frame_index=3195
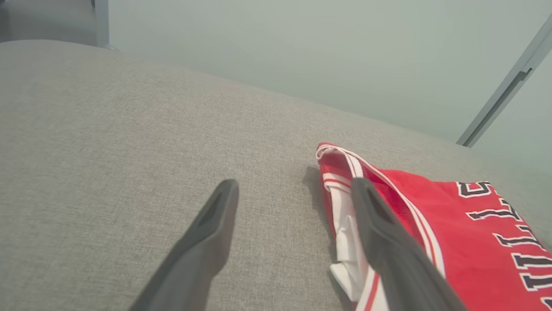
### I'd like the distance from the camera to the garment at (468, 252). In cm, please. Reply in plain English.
Along the camera's viewing axis, the garment at (468, 252) is 19.6 cm out.

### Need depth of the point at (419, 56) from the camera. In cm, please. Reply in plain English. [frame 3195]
From the lens, the point at (419, 56) is about 63.4 cm away.

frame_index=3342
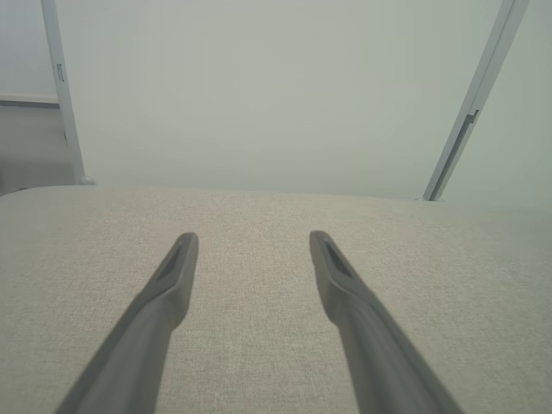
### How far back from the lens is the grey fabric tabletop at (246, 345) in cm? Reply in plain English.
Measured from the camera, the grey fabric tabletop at (246, 345) is 21.1 cm away.

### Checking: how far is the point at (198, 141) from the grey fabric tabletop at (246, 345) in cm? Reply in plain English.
The segment joining the point at (198, 141) and the grey fabric tabletop at (246, 345) has a length of 52.2 cm.

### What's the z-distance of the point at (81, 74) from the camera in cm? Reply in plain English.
The point at (81, 74) appears at a camera distance of 52.2 cm.

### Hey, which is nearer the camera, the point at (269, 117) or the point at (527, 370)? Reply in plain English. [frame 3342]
Between the point at (269, 117) and the point at (527, 370), the one that comes first in depth is the point at (527, 370).

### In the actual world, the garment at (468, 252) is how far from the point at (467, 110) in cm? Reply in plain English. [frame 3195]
The straight-line distance between the garment at (468, 252) and the point at (467, 110) is 66.7 cm.

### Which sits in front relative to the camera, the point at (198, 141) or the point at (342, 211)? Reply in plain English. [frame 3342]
The nearer to the camera, of the point at (198, 141) and the point at (342, 211), is the point at (342, 211).

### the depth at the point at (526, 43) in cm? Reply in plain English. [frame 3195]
The camera sees the point at (526, 43) at a depth of 60.9 cm.

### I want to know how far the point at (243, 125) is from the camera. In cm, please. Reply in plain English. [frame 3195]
Along the camera's viewing axis, the point at (243, 125) is 30.0 cm out.

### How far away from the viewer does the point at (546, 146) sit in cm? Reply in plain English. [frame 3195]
Measured from the camera, the point at (546, 146) is 77.8 cm away.

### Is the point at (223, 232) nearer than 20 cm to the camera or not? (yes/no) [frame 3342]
No.

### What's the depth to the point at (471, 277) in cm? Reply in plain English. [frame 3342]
The z-distance from the camera to the point at (471, 277) is 31.5 cm.

